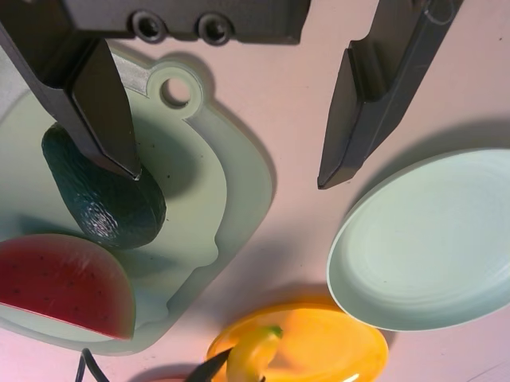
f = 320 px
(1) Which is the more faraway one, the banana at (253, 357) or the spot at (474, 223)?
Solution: The banana at (253, 357).
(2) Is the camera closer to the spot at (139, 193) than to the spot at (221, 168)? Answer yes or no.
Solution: yes
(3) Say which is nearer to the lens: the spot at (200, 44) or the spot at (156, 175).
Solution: The spot at (200, 44) is closer to the camera.
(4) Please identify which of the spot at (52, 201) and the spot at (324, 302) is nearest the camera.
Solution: Should be the spot at (52, 201).
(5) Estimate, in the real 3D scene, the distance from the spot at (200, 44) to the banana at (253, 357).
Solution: My estimate is 0.265m.
